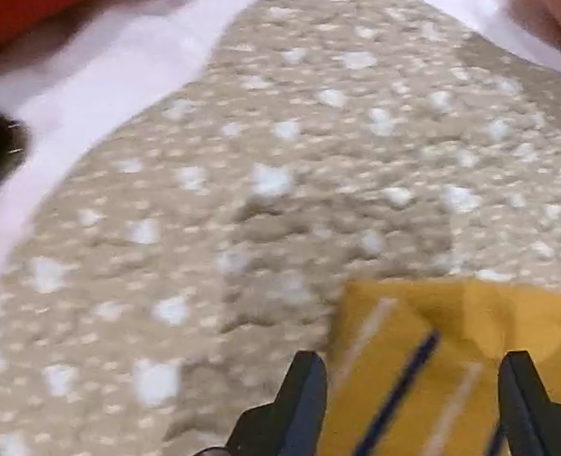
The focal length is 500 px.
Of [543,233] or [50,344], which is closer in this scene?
[50,344]

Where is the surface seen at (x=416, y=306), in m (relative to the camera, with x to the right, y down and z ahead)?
(0.049, 0.029, 0.177)

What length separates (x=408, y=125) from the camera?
0.785ft

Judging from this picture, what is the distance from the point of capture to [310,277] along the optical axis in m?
0.196

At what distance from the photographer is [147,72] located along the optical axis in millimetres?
235

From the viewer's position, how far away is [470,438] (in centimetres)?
14.2

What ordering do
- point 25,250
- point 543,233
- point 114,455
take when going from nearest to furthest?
point 114,455
point 25,250
point 543,233

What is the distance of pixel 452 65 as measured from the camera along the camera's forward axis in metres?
0.267

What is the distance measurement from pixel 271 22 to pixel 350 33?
44mm

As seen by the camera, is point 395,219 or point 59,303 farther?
point 395,219

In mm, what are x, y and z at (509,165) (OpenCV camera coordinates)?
(123, -35, 251)

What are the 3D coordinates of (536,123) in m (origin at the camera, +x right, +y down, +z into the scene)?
(0.152, -0.065, 0.269)

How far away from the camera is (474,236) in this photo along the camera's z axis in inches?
8.77

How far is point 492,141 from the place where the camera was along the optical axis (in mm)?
253

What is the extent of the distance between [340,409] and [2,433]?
0.119 m

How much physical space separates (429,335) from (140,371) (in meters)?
0.101

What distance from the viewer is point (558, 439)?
7.2cm

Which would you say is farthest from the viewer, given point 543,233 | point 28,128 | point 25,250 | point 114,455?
point 543,233

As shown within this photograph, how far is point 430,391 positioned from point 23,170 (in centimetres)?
18.8

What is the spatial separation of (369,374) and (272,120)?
123 millimetres

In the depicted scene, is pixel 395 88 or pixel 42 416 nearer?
pixel 42 416

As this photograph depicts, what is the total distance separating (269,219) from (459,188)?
9.8 centimetres

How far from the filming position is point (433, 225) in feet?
0.726
